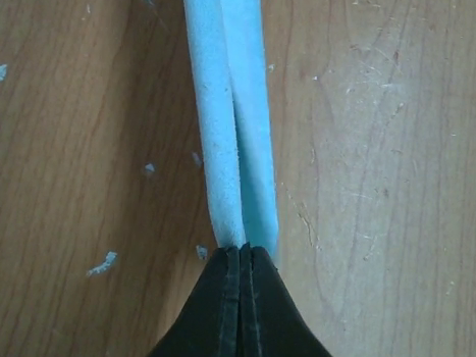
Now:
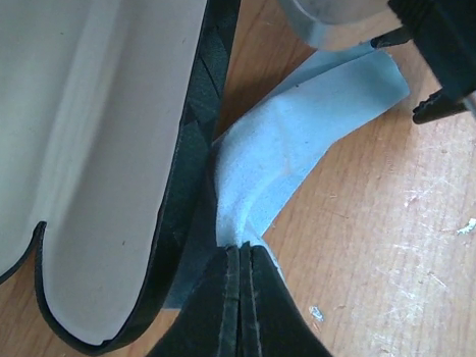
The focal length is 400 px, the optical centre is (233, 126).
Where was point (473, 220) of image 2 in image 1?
[111, 255]
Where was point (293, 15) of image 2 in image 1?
moved
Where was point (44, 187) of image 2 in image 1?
out of view
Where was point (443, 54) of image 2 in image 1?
moved
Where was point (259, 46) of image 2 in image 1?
out of view
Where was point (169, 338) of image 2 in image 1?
on the gripper
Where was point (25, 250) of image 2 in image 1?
out of view
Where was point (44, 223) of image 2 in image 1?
out of view
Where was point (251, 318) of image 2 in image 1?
on the gripper
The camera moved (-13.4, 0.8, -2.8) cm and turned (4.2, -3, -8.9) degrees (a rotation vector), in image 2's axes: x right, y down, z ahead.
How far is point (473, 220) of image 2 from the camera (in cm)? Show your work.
Match in image 1: (111, 255)
Lens distortion: small
Without the rotation = (111, 255) rotated by (-4.2, 3, 8.9) degrees = (110, 266)
Parallax in x = 110 - 473 = -363 px
Pixels from centre = 110 - 233 = -123 px
Depth = (focal length × move right - pixels from centre × move ahead) / parallax = (400 × (-13.4) - (-123) × (-2.8)) / (-363) = (-5360 - 344.4) / (-363) = -5704.4 / (-363) = 15.7 cm
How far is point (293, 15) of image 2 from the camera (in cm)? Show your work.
Match in image 1: it moved, so can't triangulate
Estimated depth ≈ 6.1 cm
